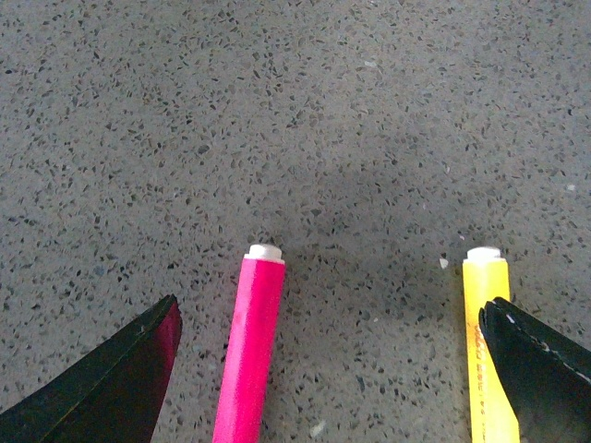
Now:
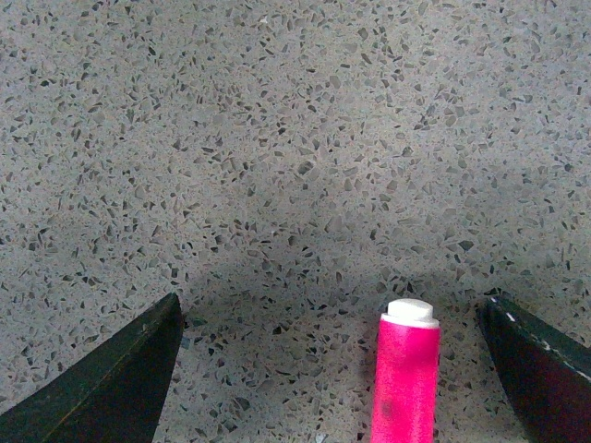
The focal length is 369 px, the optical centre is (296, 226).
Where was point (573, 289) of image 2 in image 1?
[387, 246]
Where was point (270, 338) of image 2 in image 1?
[165, 271]
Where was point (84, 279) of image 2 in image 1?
[26, 221]
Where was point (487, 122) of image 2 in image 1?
[337, 125]
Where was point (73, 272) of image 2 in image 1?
[18, 216]
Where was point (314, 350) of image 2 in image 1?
[197, 281]
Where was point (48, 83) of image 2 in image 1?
[11, 72]
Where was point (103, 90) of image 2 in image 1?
[56, 81]
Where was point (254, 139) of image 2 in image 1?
[167, 126]
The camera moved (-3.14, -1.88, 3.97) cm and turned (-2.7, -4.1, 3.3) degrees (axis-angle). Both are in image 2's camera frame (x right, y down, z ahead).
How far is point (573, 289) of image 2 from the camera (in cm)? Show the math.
Same point in image 1: (387, 246)
Lens distortion: small
With the camera's turn undone = (387, 246) rotated by (2.7, 4.1, -3.3) degrees = (416, 223)
Shift in x = 416 - 573 = -157 px
Pixels from centre = 416 - 296 = 120 px
Depth = (focal length × move right - pixels from centre × move ahead) / shift = (369 × (-3.14) - 120 × 3.97) / (-157) = (-1158.66 - 476.4) / (-157) = -1635.06 / (-157) = 10.4 cm
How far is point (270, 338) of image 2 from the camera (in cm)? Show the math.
Same point in image 1: (165, 271)
Lens distortion: small
With the camera's turn undone = (165, 271) rotated by (2.7, 4.1, -3.3) degrees = (197, 259)
Shift in y = 259 - 338 = -79 px
Pixels from centre = 259 - 226 = 33 px
Depth = (focal length × move down - pixels from centre × move ahead) / shift = (369 × (-1.88) - 33 × 3.97) / (-79) = (-693.72 - 131.01) / (-79) = -824.73 / (-79) = 10.4 cm
